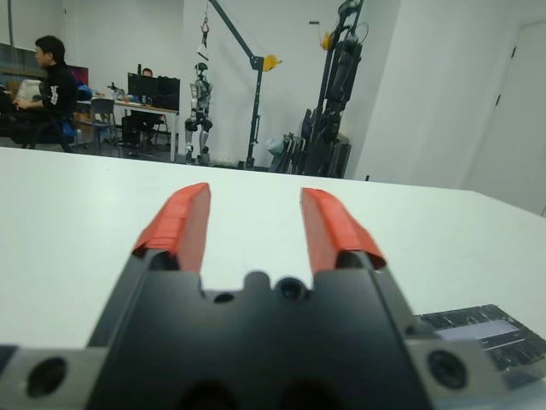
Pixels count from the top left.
Q1. The spot at pixel (422,161) — depth? [feet] Tell me briefly.
A1. Approximately 5 feet.

Q2. What distance is the spot at pixel (426,108) from the camera at? [feet] Tell me briefly.
A2. The camera is 5 feet from the spot at pixel (426,108).

Q3. In this picture, how far from the camera is the spot at pixel (373,149)? [feet] Tell me briefly.
A3. Around 5 feet.

Q4. How far is the spot at pixel (368,157) from where the picture was taken? [feet] Tell me briefly.
A4. Depth: 5 feet.

Q5. Say how far the spot at pixel (445,28) is from the spot at pixel (236,114). [feet] Tell me briefly.
A5. Best guess: 4 feet.

